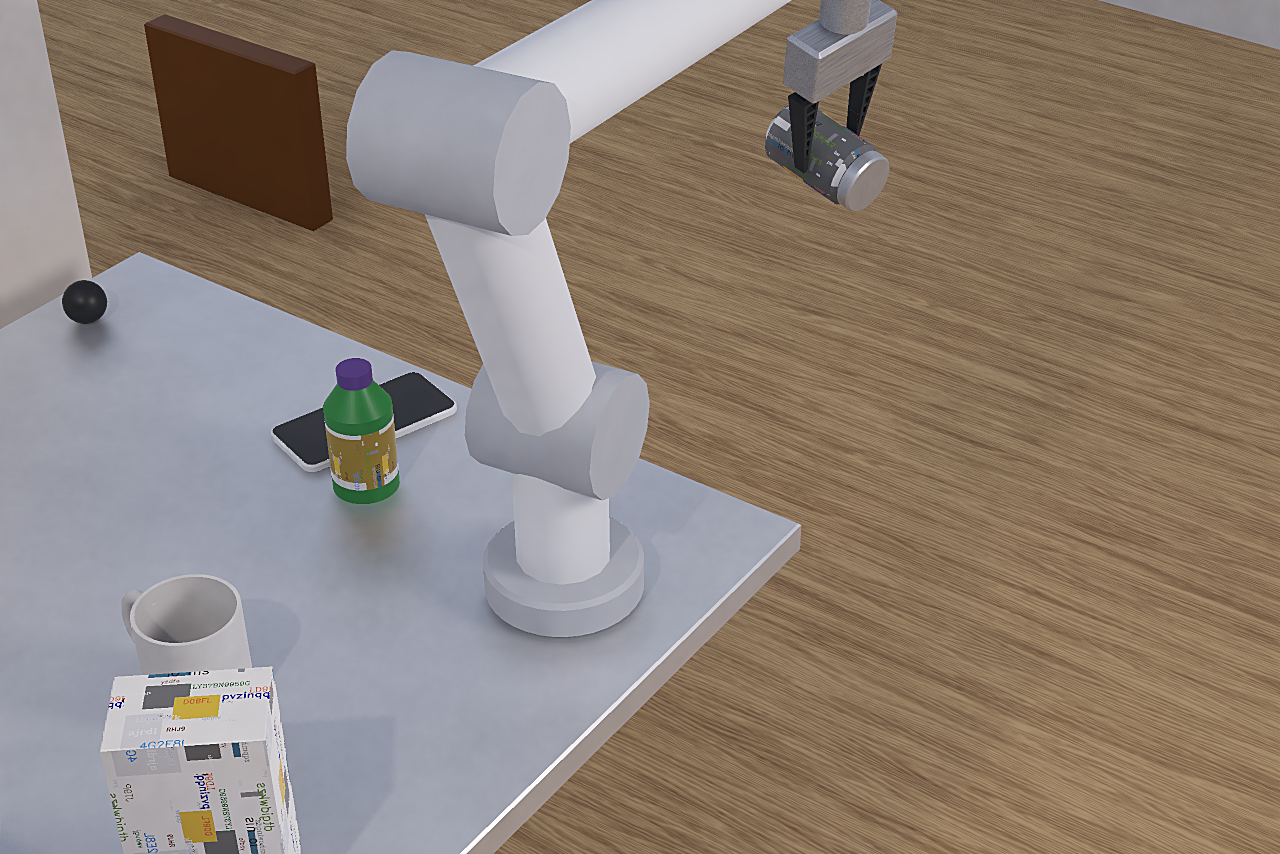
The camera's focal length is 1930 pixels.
Q: Can you measure the jar at x=831, y=161 to the bottle at x=361, y=435?
A: 1.8 ft
Q: The spot at pixel x=224, y=665 or the ball at x=84, y=302, farther from camera?
A: the ball at x=84, y=302
Q: How far are the ball at x=84, y=302 and the spot at pixel x=224, y=665 from each other?
A: 2.0 ft
Q: The jar at x=831, y=161 is how far from the camera?
A: 6.0 ft
Q: Estimate the real-world distance between the spot at pixel x=740, y=793 and the spot at pixel x=646, y=41.
A: 4.9 ft
Q: Is the bottle at x=361, y=435 less than 10 ft away from where the picture was taken?
A: yes
Q: Who's farther from the camera here, the spot at pixel x=203, y=544 or the spot at pixel x=577, y=143?
A: the spot at pixel x=577, y=143
